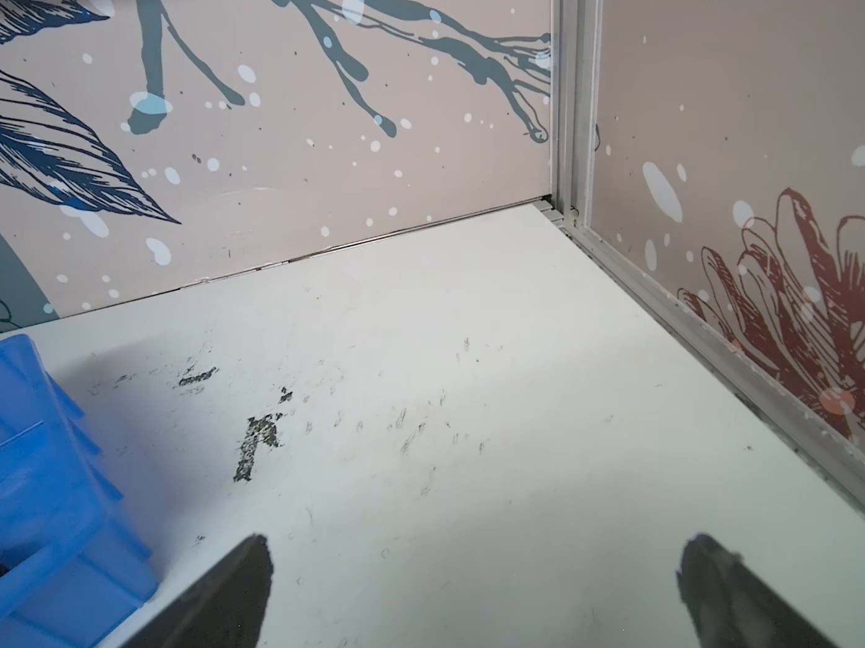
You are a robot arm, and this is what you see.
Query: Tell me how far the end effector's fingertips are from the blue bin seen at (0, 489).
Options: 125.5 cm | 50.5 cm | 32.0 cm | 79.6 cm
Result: 32.0 cm
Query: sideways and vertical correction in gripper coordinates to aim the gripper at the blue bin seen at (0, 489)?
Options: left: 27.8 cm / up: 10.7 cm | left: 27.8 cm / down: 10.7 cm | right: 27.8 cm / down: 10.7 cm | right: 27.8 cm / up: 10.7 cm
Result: left: 27.8 cm / down: 10.7 cm
